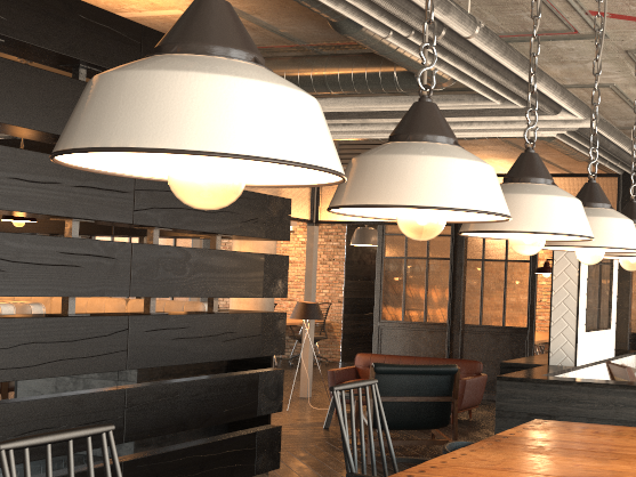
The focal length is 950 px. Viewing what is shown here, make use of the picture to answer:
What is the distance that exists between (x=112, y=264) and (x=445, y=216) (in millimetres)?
3642

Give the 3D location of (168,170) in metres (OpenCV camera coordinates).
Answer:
(-0.18, -0.09, 1.29)

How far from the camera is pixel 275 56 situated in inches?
281

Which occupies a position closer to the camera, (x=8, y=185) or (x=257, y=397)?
(x=8, y=185)

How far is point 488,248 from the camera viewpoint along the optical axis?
1188 cm

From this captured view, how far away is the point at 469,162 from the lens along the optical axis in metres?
1.77

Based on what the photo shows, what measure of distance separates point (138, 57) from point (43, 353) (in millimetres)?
1627

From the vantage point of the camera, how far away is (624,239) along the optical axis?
288 cm

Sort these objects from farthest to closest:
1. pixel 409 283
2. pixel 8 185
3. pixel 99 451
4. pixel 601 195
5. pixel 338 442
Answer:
pixel 409 283 → pixel 338 442 → pixel 99 451 → pixel 8 185 → pixel 601 195

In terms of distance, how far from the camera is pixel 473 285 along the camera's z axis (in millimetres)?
11951

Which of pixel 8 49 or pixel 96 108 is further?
pixel 8 49

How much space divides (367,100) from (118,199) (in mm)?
2430

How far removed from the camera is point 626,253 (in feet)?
11.3

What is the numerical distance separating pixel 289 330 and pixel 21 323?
42.5 ft

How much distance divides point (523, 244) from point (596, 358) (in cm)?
567

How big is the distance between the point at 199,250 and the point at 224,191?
15.2 feet

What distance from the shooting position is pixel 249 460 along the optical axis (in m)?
6.32

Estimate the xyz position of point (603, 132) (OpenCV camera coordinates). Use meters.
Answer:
(2.26, -0.86, 7.38)

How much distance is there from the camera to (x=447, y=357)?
1090 centimetres

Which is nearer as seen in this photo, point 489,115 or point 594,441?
point 594,441

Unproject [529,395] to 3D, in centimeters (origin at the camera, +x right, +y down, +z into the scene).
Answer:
(138, 104, 613)

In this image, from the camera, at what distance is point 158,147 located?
114 cm

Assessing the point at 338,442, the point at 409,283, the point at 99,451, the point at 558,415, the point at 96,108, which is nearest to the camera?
the point at 96,108
